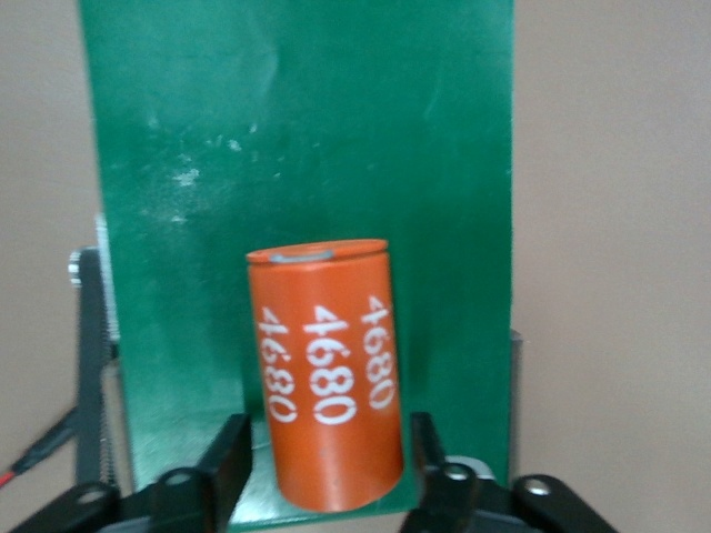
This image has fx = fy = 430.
**Question:** How far away does the orange cylinder seen at column 333, row 372 sit from the point where this was shot?
**Answer:** 125 mm

**Question:** From where this photo was taken, how far away is the point at column 681, row 23?
**Answer:** 240 mm

**Question:** depth of the point at column 139, row 129
**Answer:** 147 mm

**Question:** Which is closer to the camera if you compare the point at column 578, row 110 and the point at column 413, row 383?
**Answer:** The point at column 413, row 383

**Question:** What's the distance from my viewpoint to the point at column 560, row 466?
**Answer:** 267 mm

**Question:** Of the point at column 444, row 122 and the point at column 520, row 288, which sits deeper in the scene?
**Answer:** The point at column 520, row 288

**Question:** The orange cylinder seen at column 333, row 372 from the point at column 520, row 288, distance?
**Answer:** 160 mm

